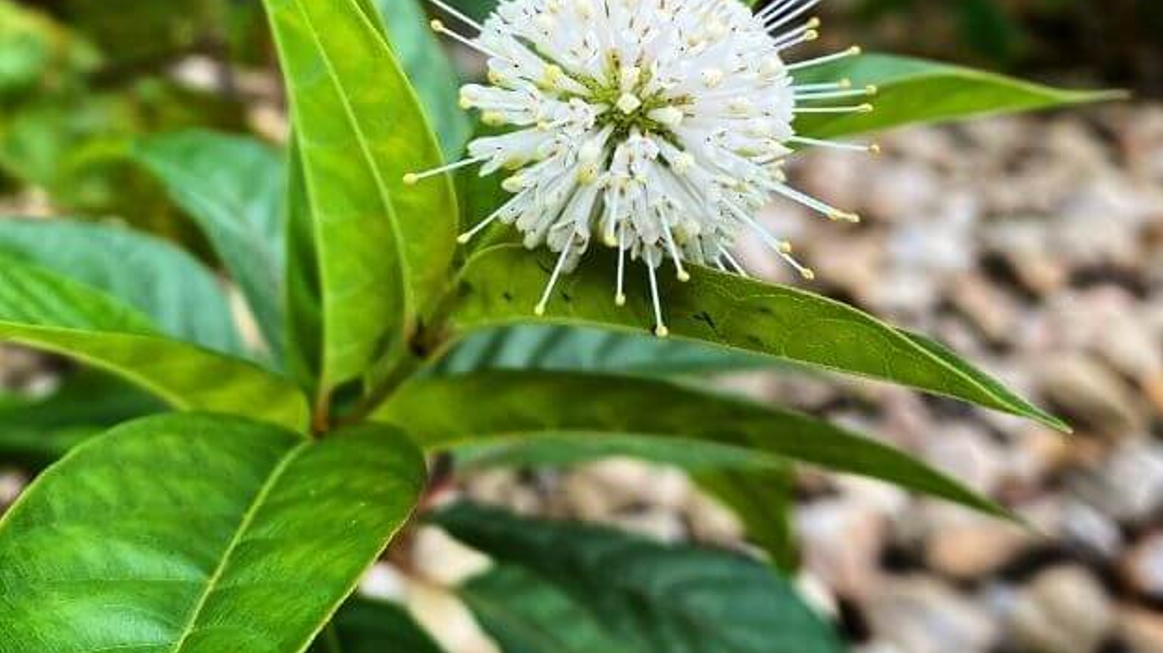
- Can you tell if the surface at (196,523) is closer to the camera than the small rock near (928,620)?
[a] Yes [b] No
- a
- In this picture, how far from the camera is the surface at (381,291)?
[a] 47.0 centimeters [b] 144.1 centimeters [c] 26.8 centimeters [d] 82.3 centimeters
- c
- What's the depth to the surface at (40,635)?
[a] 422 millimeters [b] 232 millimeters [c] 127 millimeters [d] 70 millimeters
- b
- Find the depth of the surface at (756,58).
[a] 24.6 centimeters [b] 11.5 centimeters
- a
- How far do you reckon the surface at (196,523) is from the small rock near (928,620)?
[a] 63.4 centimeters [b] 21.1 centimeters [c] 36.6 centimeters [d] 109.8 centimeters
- b
